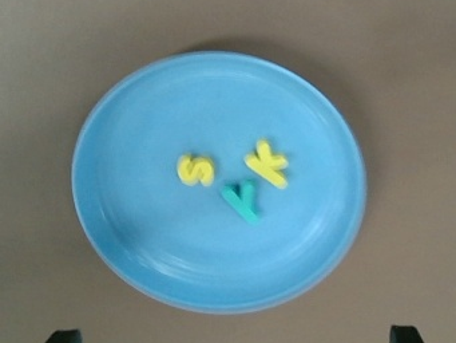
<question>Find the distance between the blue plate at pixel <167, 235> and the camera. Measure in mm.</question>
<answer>Roughly 383 millimetres.</answer>
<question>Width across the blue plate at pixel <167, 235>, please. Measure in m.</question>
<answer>Approximately 0.197 metres.</answer>
